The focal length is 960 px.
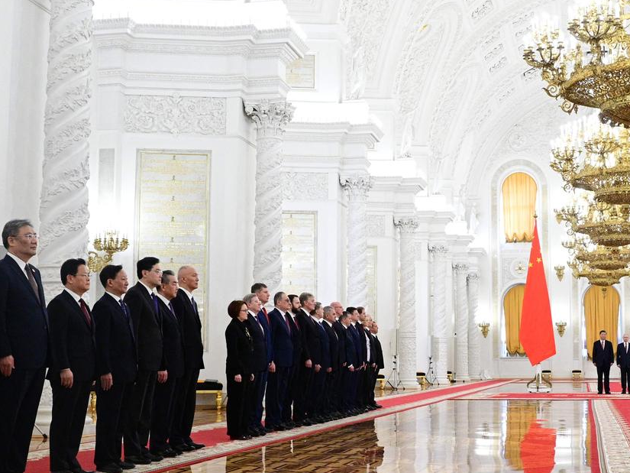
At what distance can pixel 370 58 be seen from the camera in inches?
805

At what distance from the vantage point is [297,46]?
1282 cm

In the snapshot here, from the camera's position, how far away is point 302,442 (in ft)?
26.9

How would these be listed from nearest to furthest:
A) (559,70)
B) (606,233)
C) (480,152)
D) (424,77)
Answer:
(559,70) < (606,233) < (424,77) < (480,152)

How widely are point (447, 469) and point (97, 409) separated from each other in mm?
2243

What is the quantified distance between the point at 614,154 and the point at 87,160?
9.28 meters

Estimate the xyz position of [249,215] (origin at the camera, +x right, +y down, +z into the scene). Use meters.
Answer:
(-0.86, -0.27, 12.54)

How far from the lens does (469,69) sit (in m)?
27.2

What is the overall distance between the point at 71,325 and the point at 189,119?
7.03 meters

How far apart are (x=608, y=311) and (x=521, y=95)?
8356 millimetres

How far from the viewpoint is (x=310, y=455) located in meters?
7.02

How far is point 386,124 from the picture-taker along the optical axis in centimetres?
2149

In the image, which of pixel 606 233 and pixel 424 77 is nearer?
pixel 606 233

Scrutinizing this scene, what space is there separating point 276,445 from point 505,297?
91.8 feet

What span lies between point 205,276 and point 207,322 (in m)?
0.58

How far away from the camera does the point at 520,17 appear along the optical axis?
26150 millimetres

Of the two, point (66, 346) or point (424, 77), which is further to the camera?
point (424, 77)

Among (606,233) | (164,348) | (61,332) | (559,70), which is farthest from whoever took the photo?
(606,233)

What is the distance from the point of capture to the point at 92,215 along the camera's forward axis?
12.3 metres

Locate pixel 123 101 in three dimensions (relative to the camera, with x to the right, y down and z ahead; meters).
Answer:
(-2.45, -1.73, 12.35)

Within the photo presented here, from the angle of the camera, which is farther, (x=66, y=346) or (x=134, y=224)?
(x=134, y=224)

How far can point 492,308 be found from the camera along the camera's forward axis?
34.7 metres

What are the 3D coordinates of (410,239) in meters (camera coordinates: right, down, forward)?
(2.31, 0.07, 23.04)
